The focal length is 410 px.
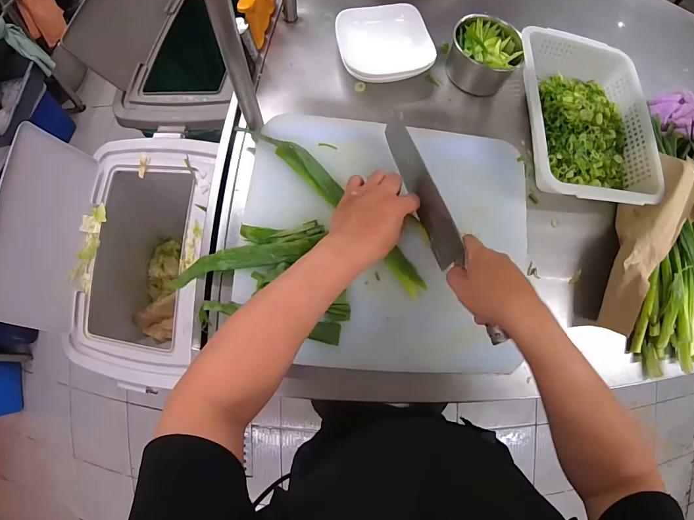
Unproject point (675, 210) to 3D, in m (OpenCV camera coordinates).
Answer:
(0.498, -0.069, 0.465)

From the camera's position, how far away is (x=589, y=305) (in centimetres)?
55.6

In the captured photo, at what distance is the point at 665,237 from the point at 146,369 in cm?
90.8

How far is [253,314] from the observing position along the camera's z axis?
36.8 cm

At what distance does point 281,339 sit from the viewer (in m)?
0.372

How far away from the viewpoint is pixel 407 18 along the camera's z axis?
1.893ft

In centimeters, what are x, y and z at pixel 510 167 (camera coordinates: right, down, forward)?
(23.9, -13.7, 55.0)

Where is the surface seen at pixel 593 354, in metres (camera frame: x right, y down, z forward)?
(0.384, 0.160, 0.545)

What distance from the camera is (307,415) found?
1.348m

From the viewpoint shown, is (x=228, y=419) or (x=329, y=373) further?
(x=329, y=373)

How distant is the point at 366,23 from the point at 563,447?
0.645 m

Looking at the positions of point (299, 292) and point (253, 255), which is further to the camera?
point (253, 255)

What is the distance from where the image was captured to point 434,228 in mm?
506

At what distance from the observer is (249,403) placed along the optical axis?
0.345 m

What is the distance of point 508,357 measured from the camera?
50.2cm

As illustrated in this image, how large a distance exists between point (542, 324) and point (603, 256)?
0.321 meters

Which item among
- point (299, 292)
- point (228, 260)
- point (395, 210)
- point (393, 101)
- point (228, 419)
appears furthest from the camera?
point (393, 101)

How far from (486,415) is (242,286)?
1238mm

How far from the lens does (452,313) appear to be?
1.664 feet

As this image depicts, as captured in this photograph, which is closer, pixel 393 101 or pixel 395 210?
pixel 395 210

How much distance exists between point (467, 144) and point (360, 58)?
216 millimetres

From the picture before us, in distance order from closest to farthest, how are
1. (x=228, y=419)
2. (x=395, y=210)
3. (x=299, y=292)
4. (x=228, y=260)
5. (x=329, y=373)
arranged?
1. (x=228, y=419)
2. (x=299, y=292)
3. (x=395, y=210)
4. (x=228, y=260)
5. (x=329, y=373)

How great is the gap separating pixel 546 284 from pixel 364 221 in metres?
0.312
